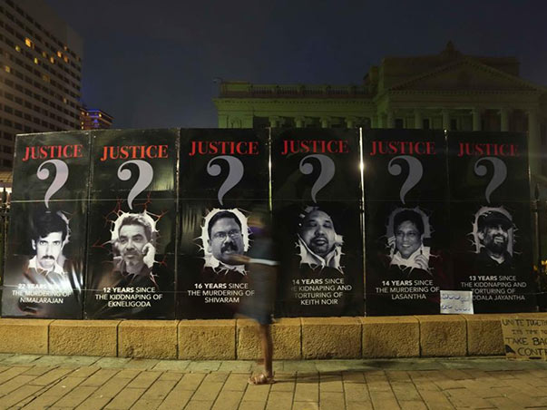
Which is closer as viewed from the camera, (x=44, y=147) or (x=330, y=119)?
(x=44, y=147)

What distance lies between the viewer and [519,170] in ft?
20.0

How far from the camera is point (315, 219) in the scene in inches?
234

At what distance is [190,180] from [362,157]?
238cm

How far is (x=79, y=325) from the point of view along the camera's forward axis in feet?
18.8

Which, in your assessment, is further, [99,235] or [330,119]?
[330,119]

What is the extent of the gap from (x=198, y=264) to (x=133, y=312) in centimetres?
106

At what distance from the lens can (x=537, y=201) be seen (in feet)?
19.7

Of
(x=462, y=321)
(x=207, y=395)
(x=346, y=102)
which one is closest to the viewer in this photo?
(x=207, y=395)

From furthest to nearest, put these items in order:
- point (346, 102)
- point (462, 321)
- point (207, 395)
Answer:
1. point (346, 102)
2. point (462, 321)
3. point (207, 395)

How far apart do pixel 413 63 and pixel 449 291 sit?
62.8 m

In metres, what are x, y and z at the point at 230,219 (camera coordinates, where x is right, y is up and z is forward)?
(-0.57, -0.20, 5.91)

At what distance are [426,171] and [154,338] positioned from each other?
426cm

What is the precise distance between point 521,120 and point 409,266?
222 ft

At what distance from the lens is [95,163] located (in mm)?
6167

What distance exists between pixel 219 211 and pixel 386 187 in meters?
2.32

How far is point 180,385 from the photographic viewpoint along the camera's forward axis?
478 cm

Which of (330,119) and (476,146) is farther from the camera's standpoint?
(330,119)

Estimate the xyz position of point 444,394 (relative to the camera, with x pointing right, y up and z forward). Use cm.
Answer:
(176, -195, 445)

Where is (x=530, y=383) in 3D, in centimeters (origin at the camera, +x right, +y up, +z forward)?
(280, -195, 467)

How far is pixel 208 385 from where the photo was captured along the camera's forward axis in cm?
477

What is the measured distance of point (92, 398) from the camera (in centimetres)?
448

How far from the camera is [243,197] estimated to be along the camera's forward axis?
19.5 ft
